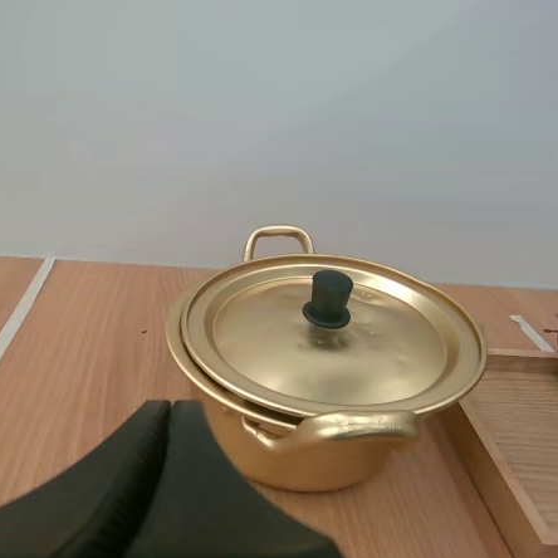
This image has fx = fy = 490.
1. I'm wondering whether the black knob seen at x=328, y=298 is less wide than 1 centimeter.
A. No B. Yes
A
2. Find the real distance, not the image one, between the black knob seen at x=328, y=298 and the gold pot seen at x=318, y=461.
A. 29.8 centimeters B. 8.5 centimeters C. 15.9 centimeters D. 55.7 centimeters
B
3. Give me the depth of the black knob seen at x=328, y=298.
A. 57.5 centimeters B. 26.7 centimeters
B
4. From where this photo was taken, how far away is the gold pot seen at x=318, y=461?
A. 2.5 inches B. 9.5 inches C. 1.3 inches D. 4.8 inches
B
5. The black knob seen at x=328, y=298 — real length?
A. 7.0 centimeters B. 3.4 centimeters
B
